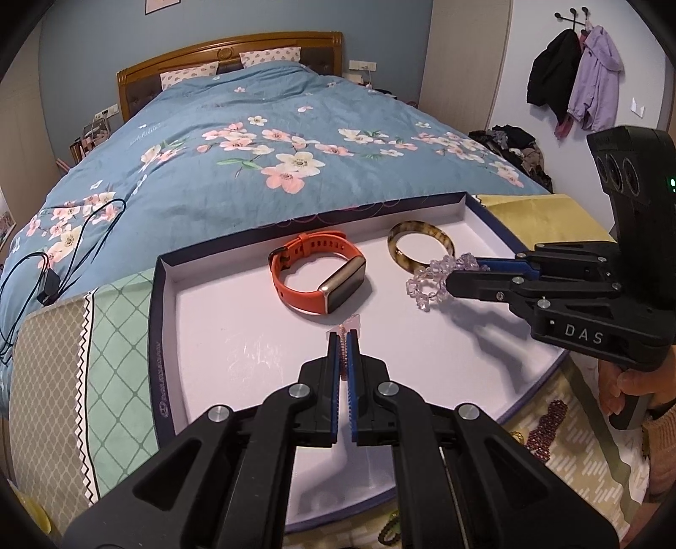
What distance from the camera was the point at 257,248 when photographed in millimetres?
190

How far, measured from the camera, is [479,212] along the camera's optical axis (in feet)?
0.780

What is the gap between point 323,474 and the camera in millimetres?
105

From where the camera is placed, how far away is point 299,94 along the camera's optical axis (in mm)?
1150

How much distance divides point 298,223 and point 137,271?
0.810ft

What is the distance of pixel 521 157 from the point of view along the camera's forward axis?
1.149m

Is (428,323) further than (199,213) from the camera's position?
No

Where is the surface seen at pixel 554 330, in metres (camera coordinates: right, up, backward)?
(0.097, -0.026, -0.086)

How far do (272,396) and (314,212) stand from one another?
329mm

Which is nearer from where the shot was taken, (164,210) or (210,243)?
(210,243)

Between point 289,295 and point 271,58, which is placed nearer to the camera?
point 289,295

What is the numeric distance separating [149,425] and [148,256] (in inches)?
9.88

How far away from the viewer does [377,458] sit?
0.368ft

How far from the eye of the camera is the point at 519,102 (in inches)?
45.49

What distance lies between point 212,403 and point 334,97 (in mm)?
1257

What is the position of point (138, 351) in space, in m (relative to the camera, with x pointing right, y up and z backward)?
(-0.144, -0.057, -0.136)

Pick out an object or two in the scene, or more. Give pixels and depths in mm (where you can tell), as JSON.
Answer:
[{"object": "tray", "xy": [167, 338], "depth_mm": 137}, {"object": "patchwork cloth", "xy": [114, 330]}, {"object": "smooth mottled amber bangle", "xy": [421, 249]}, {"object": "orange watch", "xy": [317, 275]}, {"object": "thin pink bead strand", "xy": [344, 353]}, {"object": "bed", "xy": [254, 139], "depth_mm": 503}]

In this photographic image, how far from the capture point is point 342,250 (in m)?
0.199
